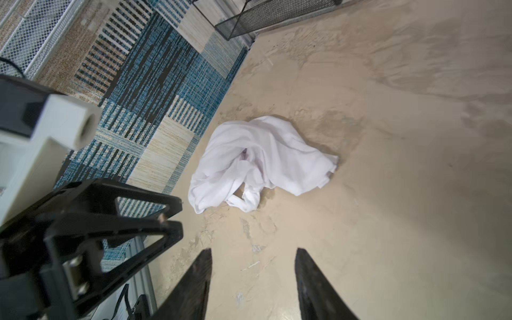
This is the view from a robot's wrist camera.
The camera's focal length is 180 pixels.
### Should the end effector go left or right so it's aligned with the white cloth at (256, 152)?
Should be right.

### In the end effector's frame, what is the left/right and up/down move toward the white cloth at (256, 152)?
Move the gripper 0.4 in right and 2.0 in down.

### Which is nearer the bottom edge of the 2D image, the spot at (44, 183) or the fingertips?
The fingertips are nearer the bottom of the 2D image than the spot at (44, 183).

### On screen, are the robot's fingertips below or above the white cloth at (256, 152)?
The robot's fingertips appear below the white cloth at (256, 152) in the picture.

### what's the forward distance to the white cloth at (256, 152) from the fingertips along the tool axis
Looks like 9.1 in.

